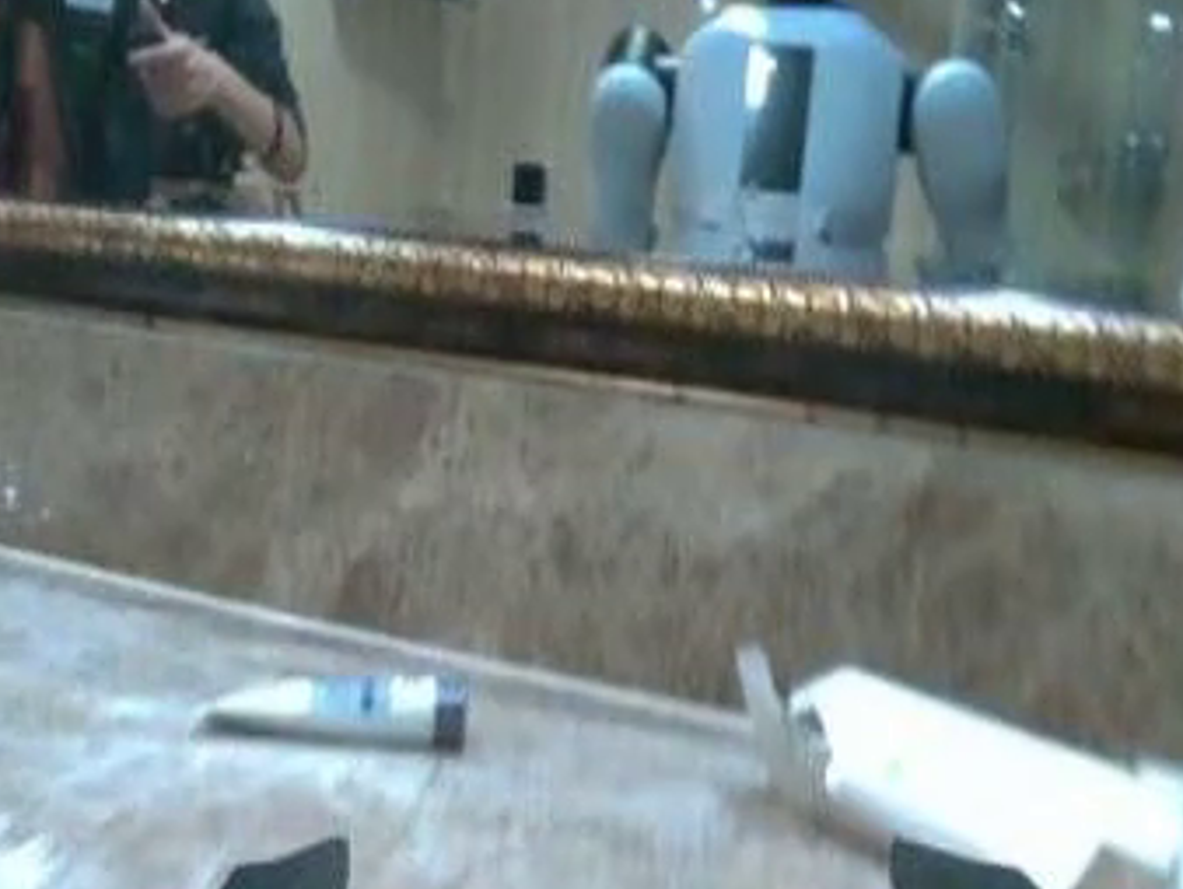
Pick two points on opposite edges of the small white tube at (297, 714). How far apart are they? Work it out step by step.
True size ≈ 11.4 cm
Endpoints: (204, 714), (467, 714)
Apparent size = 467 - 204 = 263 px
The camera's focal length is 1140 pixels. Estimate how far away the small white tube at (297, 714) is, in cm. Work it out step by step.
Distance = focal length × true size / apparent size = 1140 × 11.4 / 263 = 49.4 cm
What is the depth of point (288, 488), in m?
0.697
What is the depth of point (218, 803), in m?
0.425
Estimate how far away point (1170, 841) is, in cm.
39.8
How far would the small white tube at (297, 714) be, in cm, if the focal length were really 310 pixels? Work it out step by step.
Distance = focal length × true size / apparent size = 310 × 11.4 / 263 = 13.4 cm
